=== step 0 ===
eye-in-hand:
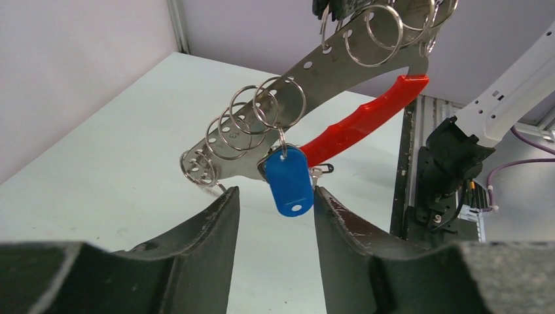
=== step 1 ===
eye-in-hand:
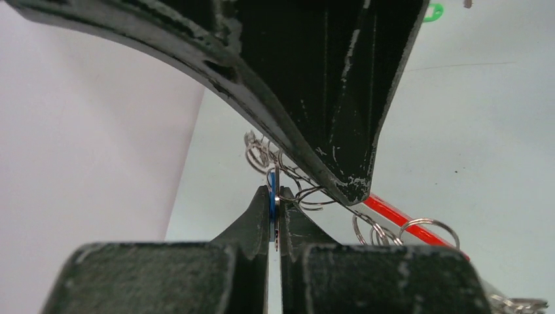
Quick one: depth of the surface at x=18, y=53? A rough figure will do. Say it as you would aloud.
Forty-six centimetres
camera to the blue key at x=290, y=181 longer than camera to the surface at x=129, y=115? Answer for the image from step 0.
No
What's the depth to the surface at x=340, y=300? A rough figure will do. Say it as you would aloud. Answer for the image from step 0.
Eight centimetres
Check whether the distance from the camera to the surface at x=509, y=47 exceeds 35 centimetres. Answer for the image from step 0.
Yes
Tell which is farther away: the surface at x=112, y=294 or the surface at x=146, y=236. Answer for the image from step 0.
The surface at x=146, y=236
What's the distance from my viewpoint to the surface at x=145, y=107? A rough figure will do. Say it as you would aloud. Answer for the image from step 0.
Sixty-nine centimetres
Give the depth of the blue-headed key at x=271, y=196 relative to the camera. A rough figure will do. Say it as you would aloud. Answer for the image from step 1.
Twelve centimetres
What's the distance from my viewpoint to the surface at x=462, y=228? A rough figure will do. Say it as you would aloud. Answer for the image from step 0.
Forty-nine centimetres
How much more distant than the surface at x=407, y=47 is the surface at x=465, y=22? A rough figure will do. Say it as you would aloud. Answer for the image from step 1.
Twenty-six centimetres
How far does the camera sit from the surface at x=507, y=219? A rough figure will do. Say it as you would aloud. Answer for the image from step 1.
Twenty-eight centimetres
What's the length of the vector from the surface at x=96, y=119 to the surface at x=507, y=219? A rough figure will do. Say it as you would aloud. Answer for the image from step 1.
Sixty-six centimetres
